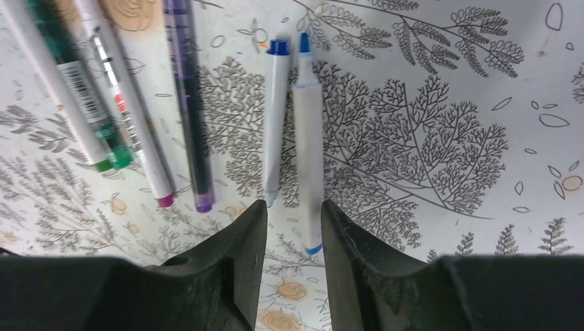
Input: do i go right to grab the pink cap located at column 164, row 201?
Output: no
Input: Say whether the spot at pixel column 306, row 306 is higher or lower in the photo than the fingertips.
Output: lower
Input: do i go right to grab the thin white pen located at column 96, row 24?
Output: no
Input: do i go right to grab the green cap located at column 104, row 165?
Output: no
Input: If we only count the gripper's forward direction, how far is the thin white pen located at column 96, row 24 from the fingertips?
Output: 0.05 metres
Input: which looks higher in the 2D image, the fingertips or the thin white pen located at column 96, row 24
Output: the thin white pen located at column 96, row 24
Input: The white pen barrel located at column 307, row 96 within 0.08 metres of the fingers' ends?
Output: yes
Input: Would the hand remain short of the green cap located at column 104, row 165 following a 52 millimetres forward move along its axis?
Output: no
